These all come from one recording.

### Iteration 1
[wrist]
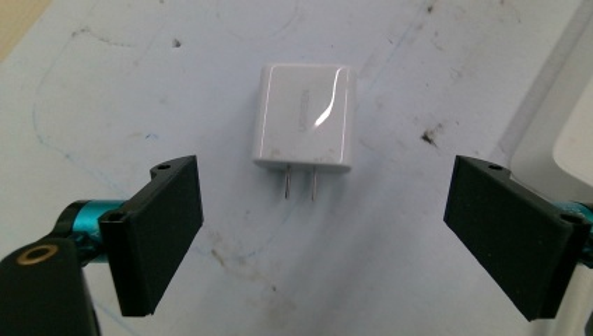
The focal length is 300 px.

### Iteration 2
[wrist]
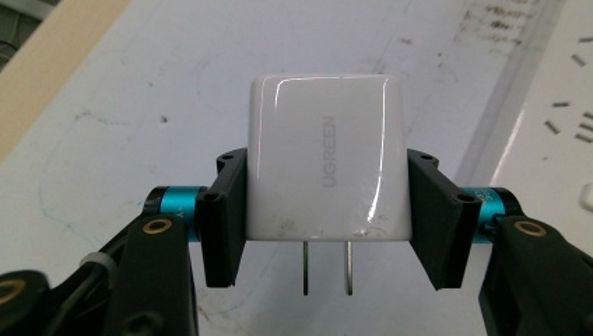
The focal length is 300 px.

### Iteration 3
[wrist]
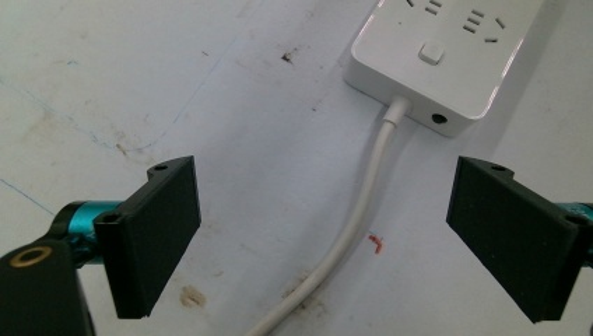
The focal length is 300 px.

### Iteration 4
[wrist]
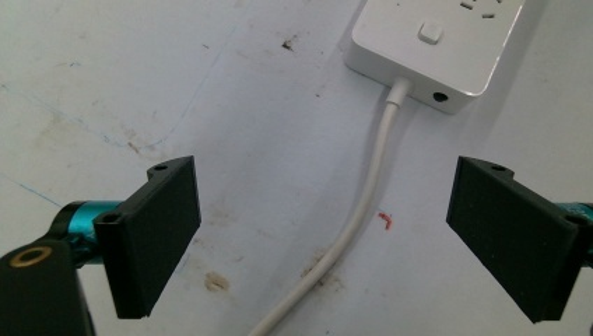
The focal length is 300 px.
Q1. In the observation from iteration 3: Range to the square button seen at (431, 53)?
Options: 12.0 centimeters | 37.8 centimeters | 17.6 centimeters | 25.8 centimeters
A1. 17.6 centimeters

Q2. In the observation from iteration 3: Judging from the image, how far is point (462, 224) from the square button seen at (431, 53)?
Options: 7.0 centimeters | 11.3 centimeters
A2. 11.3 centimeters

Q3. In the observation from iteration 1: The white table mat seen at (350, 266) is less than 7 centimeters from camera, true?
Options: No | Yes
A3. No

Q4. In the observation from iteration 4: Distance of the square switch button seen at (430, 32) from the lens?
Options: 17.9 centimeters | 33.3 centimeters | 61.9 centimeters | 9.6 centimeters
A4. 17.9 centimeters

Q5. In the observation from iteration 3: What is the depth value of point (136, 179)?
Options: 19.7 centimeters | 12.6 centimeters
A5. 19.7 centimeters

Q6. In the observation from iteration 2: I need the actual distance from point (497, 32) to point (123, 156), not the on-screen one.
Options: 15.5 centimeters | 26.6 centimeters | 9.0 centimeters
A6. 26.6 centimeters

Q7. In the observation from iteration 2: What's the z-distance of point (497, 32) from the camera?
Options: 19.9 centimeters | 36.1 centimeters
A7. 19.9 centimeters

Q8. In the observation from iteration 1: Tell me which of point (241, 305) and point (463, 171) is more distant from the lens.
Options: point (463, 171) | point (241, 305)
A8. point (241, 305)

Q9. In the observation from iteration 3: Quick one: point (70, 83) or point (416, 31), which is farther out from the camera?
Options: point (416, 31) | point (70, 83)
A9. point (70, 83)

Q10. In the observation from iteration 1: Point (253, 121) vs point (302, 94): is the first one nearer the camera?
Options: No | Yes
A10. No

